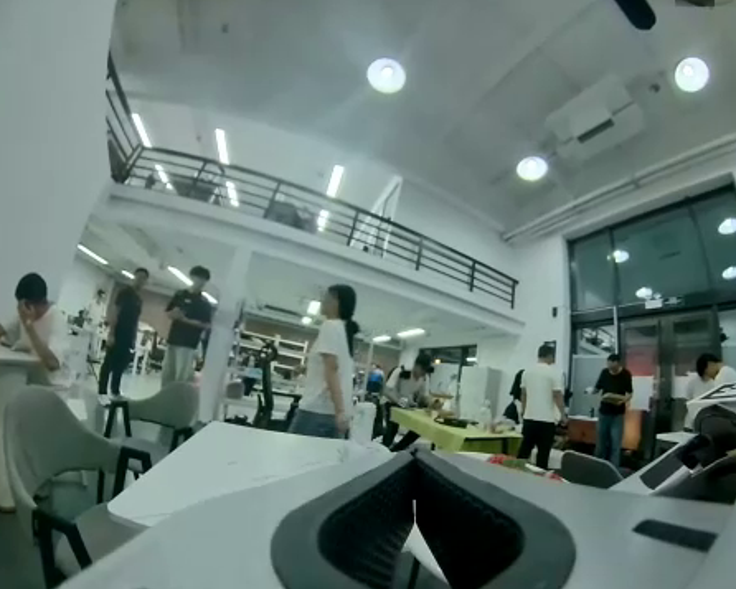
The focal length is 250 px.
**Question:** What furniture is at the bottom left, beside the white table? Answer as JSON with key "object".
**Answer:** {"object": "chair"}

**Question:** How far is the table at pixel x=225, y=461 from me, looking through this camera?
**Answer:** 0.55 m

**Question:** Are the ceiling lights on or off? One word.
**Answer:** On

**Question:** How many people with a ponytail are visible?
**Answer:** There is one person with a ponytail.

